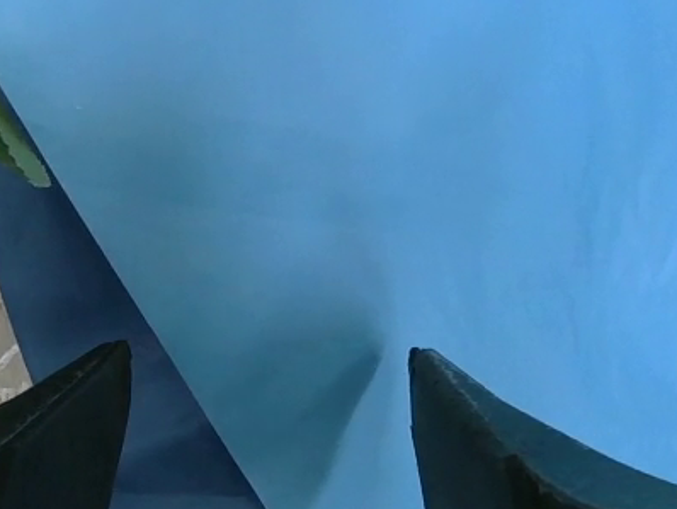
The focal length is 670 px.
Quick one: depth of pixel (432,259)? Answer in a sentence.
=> From the viewpoint of this photo, pixel (432,259) is 17.1 cm away.
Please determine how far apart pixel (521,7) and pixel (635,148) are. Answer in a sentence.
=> The distance separating pixel (521,7) and pixel (635,148) is roughly 5.6 cm.
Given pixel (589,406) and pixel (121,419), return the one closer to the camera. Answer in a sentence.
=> In the depth comparison of pixel (589,406) and pixel (121,419), the closer one is pixel (121,419).
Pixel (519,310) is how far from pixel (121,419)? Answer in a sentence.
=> The distance from pixel (121,419) to pixel (519,310) is 10.9 cm.
